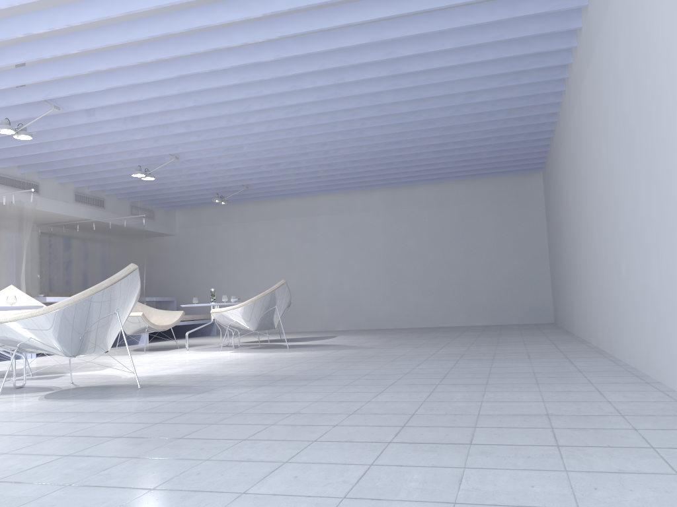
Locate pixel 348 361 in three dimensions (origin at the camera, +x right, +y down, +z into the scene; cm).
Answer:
(8, 85, 461)

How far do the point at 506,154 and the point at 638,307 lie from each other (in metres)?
5.41

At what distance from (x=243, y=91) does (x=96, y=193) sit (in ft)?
16.5

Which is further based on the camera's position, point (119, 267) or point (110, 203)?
point (110, 203)

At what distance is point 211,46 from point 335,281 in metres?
6.66

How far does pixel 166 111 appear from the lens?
20.4 ft

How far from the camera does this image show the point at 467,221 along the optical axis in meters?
10.2

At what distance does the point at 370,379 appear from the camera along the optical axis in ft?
11.3

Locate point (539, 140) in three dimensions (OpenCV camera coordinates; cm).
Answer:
(268, -151, 782)

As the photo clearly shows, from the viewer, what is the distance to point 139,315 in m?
6.73

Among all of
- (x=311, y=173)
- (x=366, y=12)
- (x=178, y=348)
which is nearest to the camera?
(x=366, y=12)

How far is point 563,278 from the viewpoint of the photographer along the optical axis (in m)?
7.42

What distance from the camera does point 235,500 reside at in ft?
4.44

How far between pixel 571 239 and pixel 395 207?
4.63 m

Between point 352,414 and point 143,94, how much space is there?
13.9 ft

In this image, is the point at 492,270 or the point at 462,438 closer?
the point at 462,438

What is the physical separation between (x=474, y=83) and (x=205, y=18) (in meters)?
2.72

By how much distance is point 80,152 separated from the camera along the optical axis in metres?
7.34

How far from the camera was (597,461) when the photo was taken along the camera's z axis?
1538mm

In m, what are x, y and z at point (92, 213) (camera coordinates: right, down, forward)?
(-3.95, -0.64, 9.42)

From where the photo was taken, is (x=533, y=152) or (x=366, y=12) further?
(x=533, y=152)

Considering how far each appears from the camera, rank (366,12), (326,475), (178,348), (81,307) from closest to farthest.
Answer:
1. (326,475)
2. (81,307)
3. (366,12)
4. (178,348)

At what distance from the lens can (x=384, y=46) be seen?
485 cm
